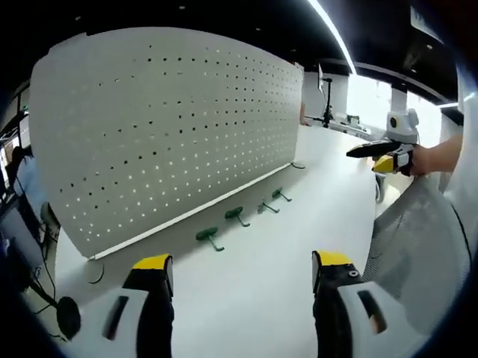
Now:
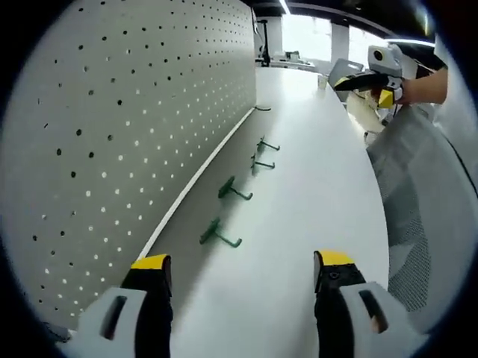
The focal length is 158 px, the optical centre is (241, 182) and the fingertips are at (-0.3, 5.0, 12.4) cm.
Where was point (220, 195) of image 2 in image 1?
[226, 216]
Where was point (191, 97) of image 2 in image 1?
[230, 141]
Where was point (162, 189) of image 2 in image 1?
[178, 200]
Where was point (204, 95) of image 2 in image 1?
[241, 143]
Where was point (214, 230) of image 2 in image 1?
[209, 235]
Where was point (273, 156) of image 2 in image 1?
[282, 205]
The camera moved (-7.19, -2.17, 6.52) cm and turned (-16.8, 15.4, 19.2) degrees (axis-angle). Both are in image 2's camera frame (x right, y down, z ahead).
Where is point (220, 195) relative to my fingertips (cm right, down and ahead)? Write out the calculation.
In image 1: (226, 216)
Lens distortion: small
With the camera's turn undone = (226, 216) rotated by (16.8, -15.4, -19.2) degrees = (187, 181)
Disparity in x = 187 - 220 = -33 px
Pixels from centre = 187 - 241 = -54 px
Depth = (focal length * move right - pixels from centre * move ahead) / disparity = (158 * (-7.19) - (-54) * 6.52) / (-33) = (-1136.02 - (-352.08)) / (-33) = -783.94 / (-33) = 23.8 cm
Right of the camera = (x - centre x) * depth / focal length = (220 - 241) * 23.8 / 158 = -3.2 cm
Down from the camera = (y - centre y) * depth / focal length = (195 - 182) * 23.8 / 158 = 2.0 cm
Offset = (right, down, depth) - fingertips = (-3.2, 2.0, 23.8) - (-0.3, 5.0, 12.4) = (-2.9, -3.0, 11.4) cm
Is that point where the fingertips would close? no
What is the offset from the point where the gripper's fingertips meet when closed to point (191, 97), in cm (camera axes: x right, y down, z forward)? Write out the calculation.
In image 1: (230, 141)
Lens distortion: too large to triangulate
Depth by eye ≈ 20.8 cm
Right of the camera ≈ -7.6 cm
Down from the camera ≈ -13.0 cm
Offset = (right, down, depth) - fingertips = (-7.6, -13.0, 20.8) - (-0.3, 5.0, 12.4) = (-7.3, -18.0, 8.4) cm
Is that point where the fingertips would close? no
